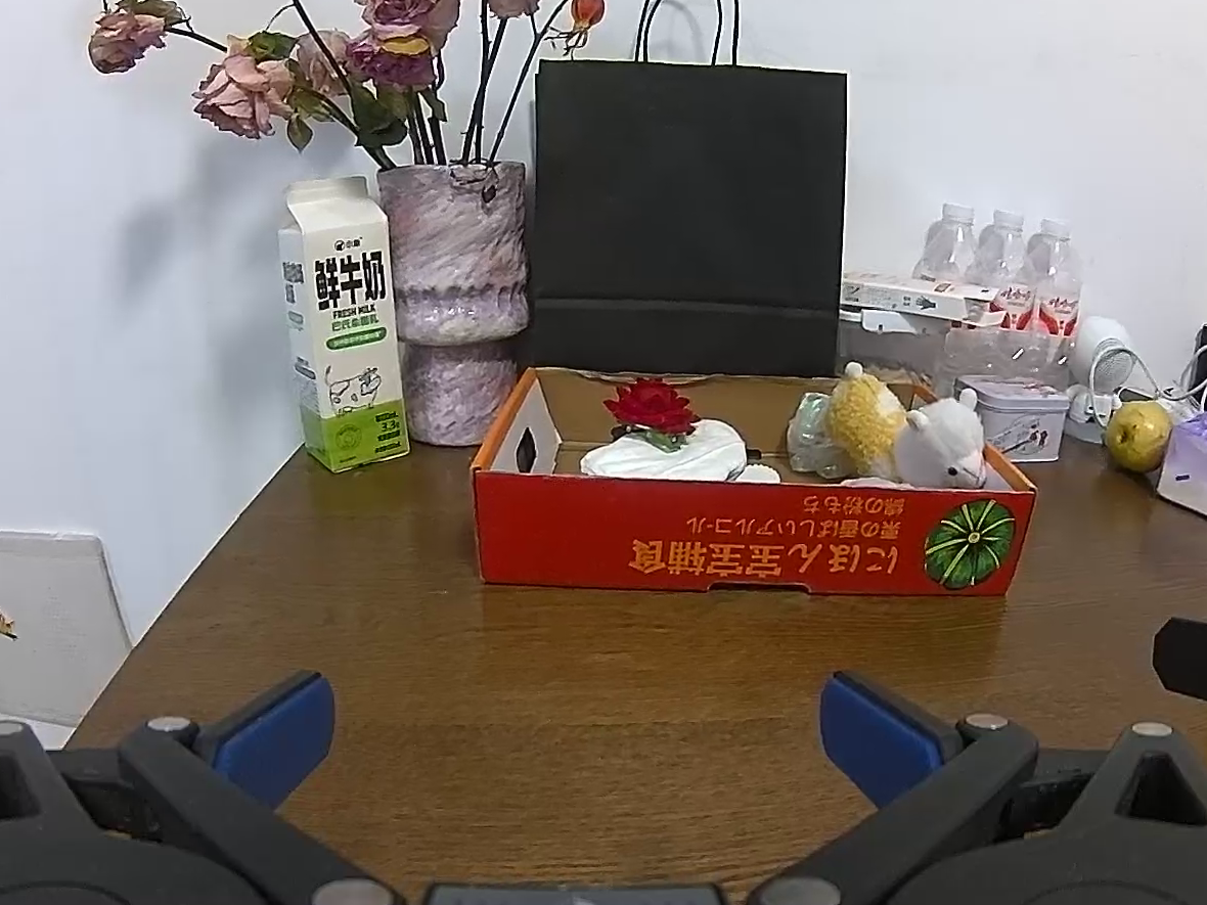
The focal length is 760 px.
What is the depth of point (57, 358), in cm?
73.3
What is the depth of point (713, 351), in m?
0.61
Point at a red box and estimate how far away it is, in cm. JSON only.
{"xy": [556, 525], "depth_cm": 41.7}
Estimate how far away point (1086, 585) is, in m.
0.42
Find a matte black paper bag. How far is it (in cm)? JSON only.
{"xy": [686, 234], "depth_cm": 58.3}
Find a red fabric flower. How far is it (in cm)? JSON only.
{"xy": [653, 405], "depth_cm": 47.4}
